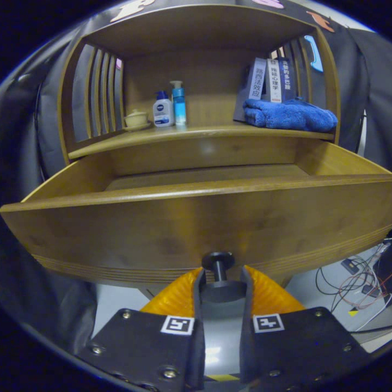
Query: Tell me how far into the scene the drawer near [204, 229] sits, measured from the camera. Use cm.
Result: 12.7 centimetres.
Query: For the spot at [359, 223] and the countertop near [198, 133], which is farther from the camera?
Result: The countertop near [198, 133].
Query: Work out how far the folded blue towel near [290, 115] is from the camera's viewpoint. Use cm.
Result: 25.4 centimetres.
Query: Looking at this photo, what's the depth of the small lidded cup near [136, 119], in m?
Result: 0.482 metres.
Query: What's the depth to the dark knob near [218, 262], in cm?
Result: 13.4 centimetres.
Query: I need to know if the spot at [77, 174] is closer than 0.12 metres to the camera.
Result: Nope.
